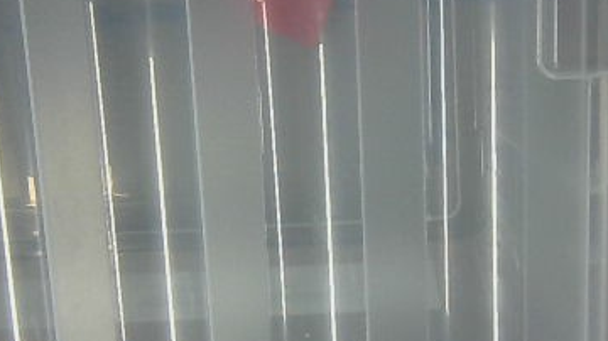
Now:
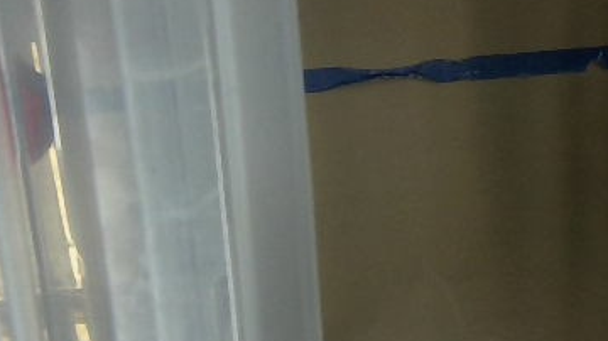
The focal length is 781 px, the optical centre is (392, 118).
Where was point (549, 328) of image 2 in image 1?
out of view
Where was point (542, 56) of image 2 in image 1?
out of view
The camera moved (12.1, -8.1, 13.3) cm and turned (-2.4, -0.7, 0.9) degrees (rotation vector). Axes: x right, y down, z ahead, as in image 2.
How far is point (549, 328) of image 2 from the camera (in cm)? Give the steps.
In image 1: out of view, so can't triangulate
Estimated depth ≈ 34.7 cm
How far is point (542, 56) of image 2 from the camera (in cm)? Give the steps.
In image 1: out of view, so can't triangulate
Estimated depth ≈ 32.1 cm
